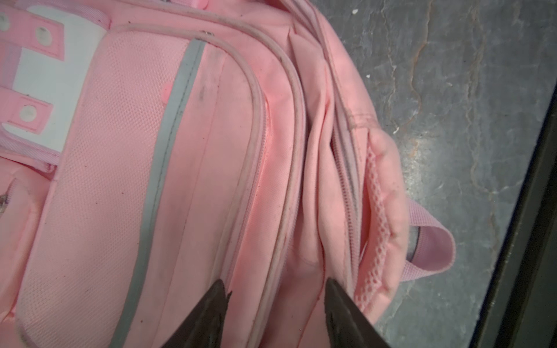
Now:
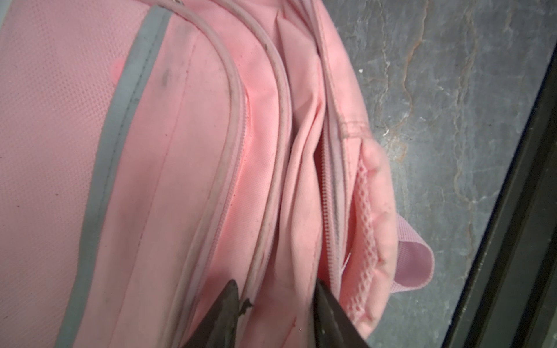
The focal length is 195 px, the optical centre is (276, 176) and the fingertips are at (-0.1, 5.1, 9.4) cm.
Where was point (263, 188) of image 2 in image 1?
[283, 178]
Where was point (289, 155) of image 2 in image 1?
[305, 147]
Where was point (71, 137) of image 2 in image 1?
[134, 149]
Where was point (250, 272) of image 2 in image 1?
[275, 251]
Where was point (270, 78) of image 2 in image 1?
[285, 84]
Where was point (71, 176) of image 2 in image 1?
[132, 178]
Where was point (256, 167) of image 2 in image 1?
[277, 160]
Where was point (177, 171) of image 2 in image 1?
[212, 166]
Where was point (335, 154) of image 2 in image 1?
[346, 143]
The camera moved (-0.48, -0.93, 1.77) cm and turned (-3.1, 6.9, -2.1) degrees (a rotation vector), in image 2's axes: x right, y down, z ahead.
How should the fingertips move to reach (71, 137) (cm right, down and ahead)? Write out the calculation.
In image 1: (134, 149)
Lens distortion: small
With the camera's turn undone = (134, 149) rotated by (3.1, -6.9, 2.1) degrees = (94, 128)
Parallax in x = 94 − 71 = 23 px
Pixels from centre = 94 − 276 = -182 px
Depth = (focal length × move right − pixels from centre × move ahead) ÷ parallax = (195 × (-0.48) − (-182) × 1.77) ÷ 23 = (-93.6 − (-322.14)) ÷ 23 = 228.54 ÷ 23 = 9.9 cm
Right of the camera = (x − centre x) × depth ÷ focal length = (71 − 276) × 9.9 ÷ 195 = -10.4 cm
Down from the camera = (y − centre y) × depth ÷ focal length = (137 − 176) × 9.9 ÷ 195 = -2.0 cm
Offset = (right, down, depth) − fingertips = (-10.4, -2.0, 9.9) − (-0.1, 5.1, 9.4) = (-10.3, -7.1, 0.5) cm
Between the fingers? no
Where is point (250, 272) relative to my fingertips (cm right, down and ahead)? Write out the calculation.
In image 1: (275, 251)
Lens distortion: small
With the camera's turn undone = (275, 251) rotated by (3.1, -6.9, 2.1) degrees = (249, 239)
Parallax in y = 239 − 272 = -33 px
Pixels from centre = 239 − 176 = 63 px
Depth = (focal length × move down − pixels from centre × move ahead) ÷ parallax = (195 × (-0.93) − 63 × 1.77) ÷ (-33) = (-181.35 − 111.51) ÷ (-33) = -292.86 ÷ (-33) = 8.9 cm
Right of the camera ≈ -1.2 cm
Down from the camera ≈ 4.1 cm
Offset = (right, down, depth) − fingertips = (-1.2, 4.1, 8.9) − (-0.1, 5.1, 9.4) = (-1.1, -1.0, -0.5) cm
Between the fingers? maybe
